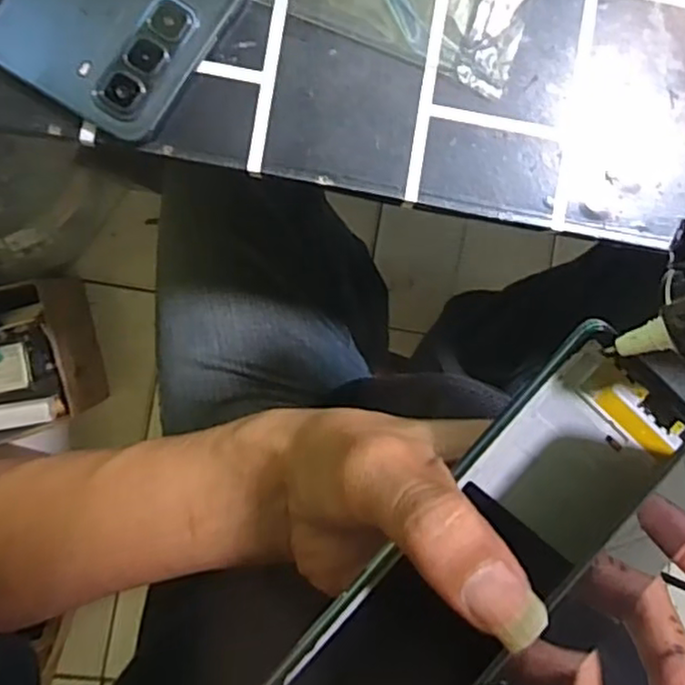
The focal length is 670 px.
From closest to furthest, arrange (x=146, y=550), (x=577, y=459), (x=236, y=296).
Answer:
(x=577, y=459) → (x=146, y=550) → (x=236, y=296)

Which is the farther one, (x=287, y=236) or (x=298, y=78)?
(x=287, y=236)

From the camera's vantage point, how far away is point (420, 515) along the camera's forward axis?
0.171 m

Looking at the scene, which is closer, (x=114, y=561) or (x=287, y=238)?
(x=114, y=561)

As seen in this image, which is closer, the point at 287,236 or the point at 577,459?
the point at 577,459

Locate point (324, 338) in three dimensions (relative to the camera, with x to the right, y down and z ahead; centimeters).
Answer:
(-1.3, -0.5, 56.2)

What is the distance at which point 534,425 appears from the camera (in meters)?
0.191

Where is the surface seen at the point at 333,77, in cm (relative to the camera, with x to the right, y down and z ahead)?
(-0.4, -11.9, 29.2)

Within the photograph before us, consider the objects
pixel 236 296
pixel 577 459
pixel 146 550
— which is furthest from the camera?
pixel 236 296

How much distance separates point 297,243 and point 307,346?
9.5 centimetres

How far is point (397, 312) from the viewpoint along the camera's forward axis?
1.106 meters

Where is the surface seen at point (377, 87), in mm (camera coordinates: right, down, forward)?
(16, -115, 292)

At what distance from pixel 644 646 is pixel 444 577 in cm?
8.6

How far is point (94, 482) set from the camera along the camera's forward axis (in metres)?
0.285

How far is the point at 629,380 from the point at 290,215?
425 millimetres

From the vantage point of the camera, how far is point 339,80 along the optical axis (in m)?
0.292

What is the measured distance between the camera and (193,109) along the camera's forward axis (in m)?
0.292

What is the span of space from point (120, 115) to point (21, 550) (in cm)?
17.7

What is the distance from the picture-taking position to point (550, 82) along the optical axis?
0.293m

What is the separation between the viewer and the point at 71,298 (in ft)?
3.390

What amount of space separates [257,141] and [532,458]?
18.4 centimetres

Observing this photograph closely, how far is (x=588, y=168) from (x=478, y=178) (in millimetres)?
54

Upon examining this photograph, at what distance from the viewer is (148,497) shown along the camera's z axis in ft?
0.902
